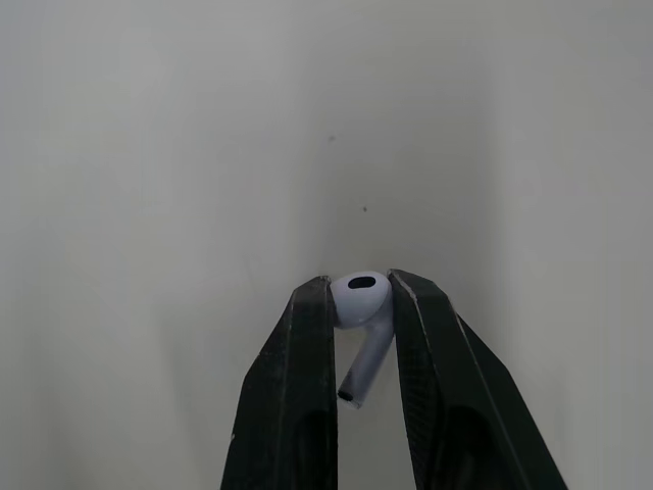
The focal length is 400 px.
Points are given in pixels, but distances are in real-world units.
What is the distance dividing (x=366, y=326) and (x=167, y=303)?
0.05 meters

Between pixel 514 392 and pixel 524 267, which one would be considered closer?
pixel 514 392

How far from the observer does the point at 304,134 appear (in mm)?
97

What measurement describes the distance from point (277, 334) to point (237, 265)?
3.3cm

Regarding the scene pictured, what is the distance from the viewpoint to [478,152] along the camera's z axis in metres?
0.10

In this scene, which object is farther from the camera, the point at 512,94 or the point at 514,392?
the point at 512,94

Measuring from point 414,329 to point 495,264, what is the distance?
0.142ft

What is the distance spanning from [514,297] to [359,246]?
0.04 meters

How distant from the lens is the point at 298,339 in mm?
70

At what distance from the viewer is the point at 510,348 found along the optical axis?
0.360 feet

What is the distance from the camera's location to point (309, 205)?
0.10 meters

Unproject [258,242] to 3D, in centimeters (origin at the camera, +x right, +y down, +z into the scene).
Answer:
(-1.8, -0.1, 10.0)

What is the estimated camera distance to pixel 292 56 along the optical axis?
93 mm

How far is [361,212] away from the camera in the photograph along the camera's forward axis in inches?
3.99

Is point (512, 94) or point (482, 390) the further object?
point (512, 94)

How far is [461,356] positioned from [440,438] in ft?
0.04

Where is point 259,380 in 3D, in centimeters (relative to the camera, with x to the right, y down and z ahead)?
(-1.1, 2.2, 6.6)

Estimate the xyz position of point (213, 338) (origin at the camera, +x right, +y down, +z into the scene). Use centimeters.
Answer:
(-3.0, 2.4, 10.4)

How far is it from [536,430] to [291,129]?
7.8cm

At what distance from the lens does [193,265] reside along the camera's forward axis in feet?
0.33

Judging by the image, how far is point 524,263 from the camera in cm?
10.7
